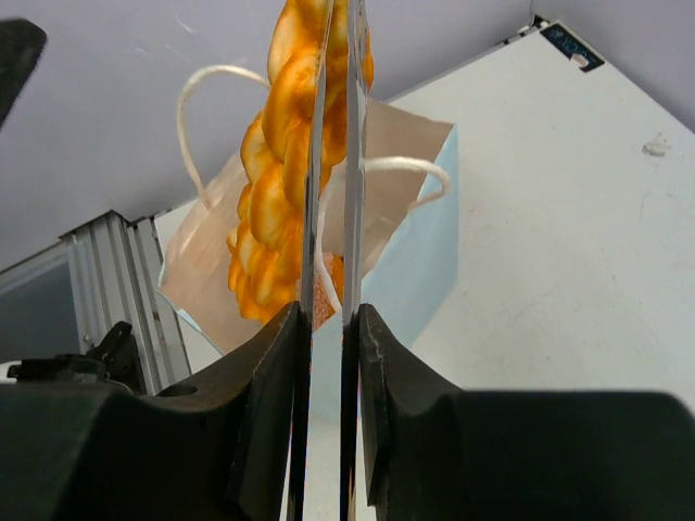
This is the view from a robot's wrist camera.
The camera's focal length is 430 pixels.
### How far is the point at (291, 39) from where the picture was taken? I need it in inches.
Roughly 7.6 in.

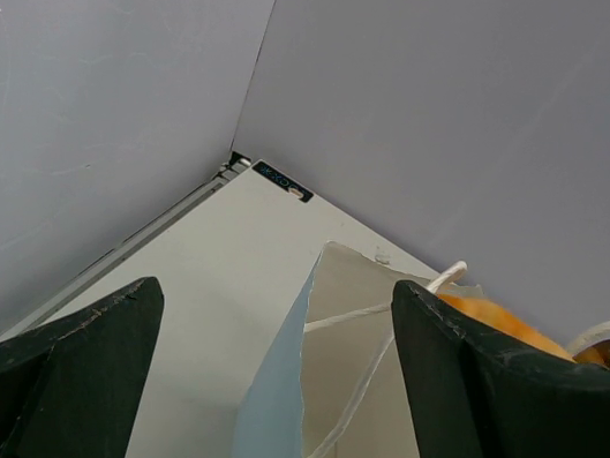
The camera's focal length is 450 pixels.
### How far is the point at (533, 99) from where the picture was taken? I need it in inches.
Roughly 22.4 in.

